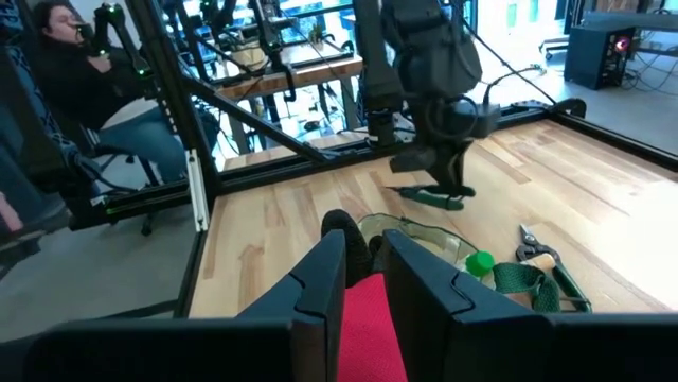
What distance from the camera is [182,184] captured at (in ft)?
2.332

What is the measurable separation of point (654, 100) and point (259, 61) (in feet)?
9.775

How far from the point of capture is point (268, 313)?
60 mm

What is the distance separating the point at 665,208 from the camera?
45.1 cm

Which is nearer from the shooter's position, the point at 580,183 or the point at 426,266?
the point at 426,266

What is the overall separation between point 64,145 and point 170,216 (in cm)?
185.4

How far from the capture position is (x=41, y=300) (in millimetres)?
1780

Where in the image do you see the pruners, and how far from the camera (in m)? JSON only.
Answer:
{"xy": [434, 196], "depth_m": 0.524}

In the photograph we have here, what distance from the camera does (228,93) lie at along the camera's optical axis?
5.134 ft

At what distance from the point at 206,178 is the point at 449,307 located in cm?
65.7

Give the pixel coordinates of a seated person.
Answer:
(73, 73)

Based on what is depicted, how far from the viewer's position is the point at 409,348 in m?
0.081

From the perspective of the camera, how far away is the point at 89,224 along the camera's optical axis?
0.668 meters

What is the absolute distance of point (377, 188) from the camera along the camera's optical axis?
616mm

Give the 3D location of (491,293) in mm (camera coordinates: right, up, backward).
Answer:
(29, -20, -65)

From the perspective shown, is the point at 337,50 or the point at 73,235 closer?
the point at 337,50

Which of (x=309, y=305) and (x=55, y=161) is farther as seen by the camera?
(x=55, y=161)

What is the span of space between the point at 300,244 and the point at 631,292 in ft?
1.296

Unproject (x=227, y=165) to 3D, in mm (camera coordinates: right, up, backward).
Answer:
(-255, 53, -801)
